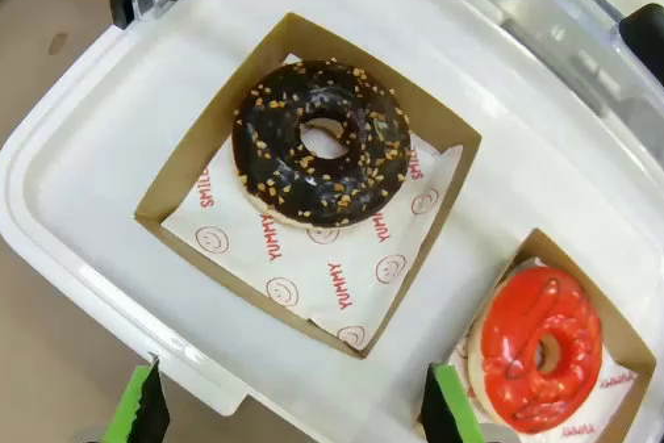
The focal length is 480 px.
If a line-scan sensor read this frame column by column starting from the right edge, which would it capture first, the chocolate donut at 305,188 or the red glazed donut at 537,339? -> The red glazed donut
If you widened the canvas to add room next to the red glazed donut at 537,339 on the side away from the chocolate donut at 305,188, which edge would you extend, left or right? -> Right
